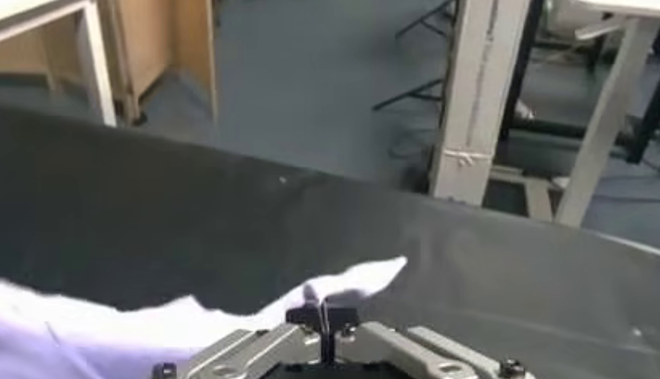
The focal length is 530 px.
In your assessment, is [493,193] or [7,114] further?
[493,193]

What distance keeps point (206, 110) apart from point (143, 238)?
6.607 ft

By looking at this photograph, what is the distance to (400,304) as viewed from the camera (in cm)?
36.4

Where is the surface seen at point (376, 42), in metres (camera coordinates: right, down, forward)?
(0.269, -0.862, 3.129)

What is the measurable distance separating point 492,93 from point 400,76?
1682 millimetres

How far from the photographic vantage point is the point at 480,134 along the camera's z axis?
116.8 cm

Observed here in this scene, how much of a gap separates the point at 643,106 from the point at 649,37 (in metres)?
1.514

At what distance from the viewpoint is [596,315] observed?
1.206 ft

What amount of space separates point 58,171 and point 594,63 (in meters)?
3.162

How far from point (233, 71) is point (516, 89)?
1.378 m

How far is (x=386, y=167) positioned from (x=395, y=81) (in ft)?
2.730

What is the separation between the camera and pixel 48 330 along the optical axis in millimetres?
290

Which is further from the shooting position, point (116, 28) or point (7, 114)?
point (116, 28)

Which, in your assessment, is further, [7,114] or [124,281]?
[7,114]

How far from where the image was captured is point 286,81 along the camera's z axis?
2.649 m

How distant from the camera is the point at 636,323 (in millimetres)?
363

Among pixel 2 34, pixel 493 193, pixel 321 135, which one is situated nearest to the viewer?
pixel 2 34

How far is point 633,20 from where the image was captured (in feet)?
3.717

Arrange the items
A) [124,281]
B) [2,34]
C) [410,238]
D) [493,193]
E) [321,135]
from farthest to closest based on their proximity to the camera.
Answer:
[321,135]
[493,193]
[2,34]
[410,238]
[124,281]

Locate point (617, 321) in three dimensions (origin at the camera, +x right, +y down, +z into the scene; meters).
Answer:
(0.191, 0.088, 0.363)

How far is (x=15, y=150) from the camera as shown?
49.4 cm

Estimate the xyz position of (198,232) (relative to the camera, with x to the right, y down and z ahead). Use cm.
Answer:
(-10.4, 3.4, 41.3)

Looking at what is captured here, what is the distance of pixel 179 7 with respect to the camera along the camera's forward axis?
2.276 m
